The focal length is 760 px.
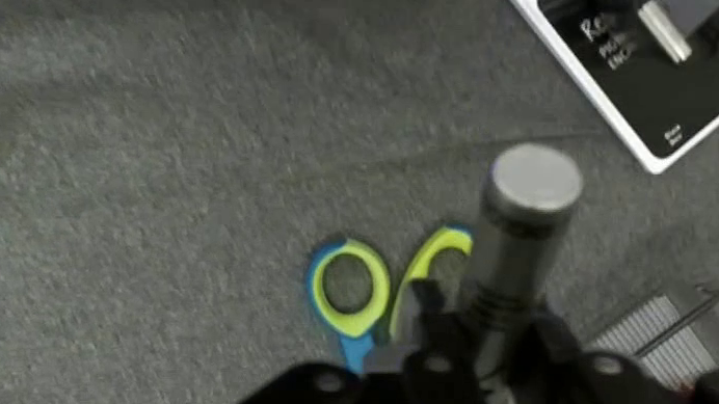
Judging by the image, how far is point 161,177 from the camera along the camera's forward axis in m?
0.386

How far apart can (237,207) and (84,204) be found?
0.252ft

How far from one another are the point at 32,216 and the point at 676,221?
33.8 cm

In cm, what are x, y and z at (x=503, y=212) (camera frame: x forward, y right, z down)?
(12.6, 2.4, 0.2)

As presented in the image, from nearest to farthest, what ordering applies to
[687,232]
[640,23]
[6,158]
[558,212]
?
[558,212] → [640,23] → [6,158] → [687,232]

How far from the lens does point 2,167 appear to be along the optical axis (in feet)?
1.242

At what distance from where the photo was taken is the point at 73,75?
37.5 cm

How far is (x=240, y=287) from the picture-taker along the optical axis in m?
0.397

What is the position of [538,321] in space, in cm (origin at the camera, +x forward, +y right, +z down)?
(14.7, 3.5, 2.3)

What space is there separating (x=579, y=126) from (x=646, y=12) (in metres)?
0.092

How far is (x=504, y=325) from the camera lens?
0.144 metres

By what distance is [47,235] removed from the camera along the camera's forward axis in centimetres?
38.6

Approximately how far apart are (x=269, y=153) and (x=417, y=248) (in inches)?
3.61

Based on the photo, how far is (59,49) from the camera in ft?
1.221

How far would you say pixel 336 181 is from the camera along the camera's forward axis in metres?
0.393

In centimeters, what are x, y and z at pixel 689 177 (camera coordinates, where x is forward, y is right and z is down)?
(41.2, 17.6, -1.3)

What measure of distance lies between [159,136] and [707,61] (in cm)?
27.9

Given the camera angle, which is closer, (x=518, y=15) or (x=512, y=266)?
(x=512, y=266)

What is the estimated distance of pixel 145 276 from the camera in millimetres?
393

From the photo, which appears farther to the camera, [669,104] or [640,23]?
[669,104]

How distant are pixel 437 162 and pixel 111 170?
0.543 ft

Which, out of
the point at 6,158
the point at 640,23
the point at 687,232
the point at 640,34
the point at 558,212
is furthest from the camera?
the point at 687,232

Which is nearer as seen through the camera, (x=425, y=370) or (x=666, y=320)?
(x=425, y=370)
